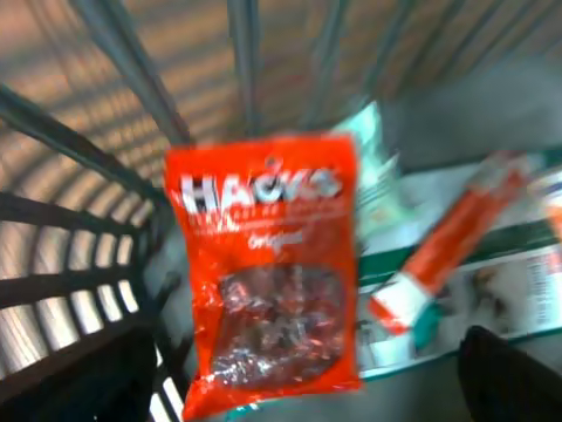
I'm trying to figure out if the point at (509, 120) or the point at (282, 373) is closer to the camera. Which?
=> point at (282, 373)
I'm trying to figure out if the point at (322, 87) or the green-white package seen at (525, 287) is closer to the camera. Which?
=> point at (322, 87)
I'm trying to figure out if the point at (67, 235) or the orange tube seen at (450, 253) is closer to the camera. Which?
=> point at (67, 235)
I'm trying to figure out if the point at (38, 363) or the point at (451, 400) is closer to the camera. Which?
=> point at (38, 363)
If I'm looking through this camera, how far away is the point at (286, 318)? (Unit: centimeters)
=> 21.6
If you stretched a string from the orange tube seen at (450, 253) straight to the green-white package seen at (525, 287), how long would it be? (Unit: centimeters)
=> 6.7
